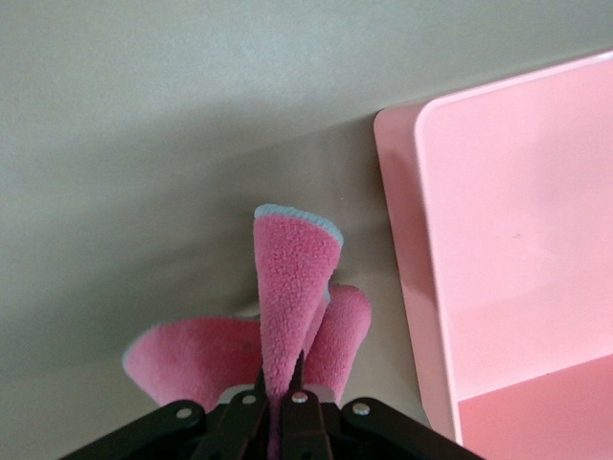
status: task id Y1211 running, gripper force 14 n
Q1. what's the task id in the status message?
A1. the task id is Y1211.

Q2. How far does the camera sit from the cloth seen at column 292, row 307? Use cm.
A2. 15 cm.

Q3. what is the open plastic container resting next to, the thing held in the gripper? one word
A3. cloth

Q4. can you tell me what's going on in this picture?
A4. a black gripper is holding a fuzzy pink cloth with light blue edging above a plain grey surface, with a pink plastic bin off to the right.

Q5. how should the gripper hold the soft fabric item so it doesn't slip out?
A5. pinch a thick fold firmly

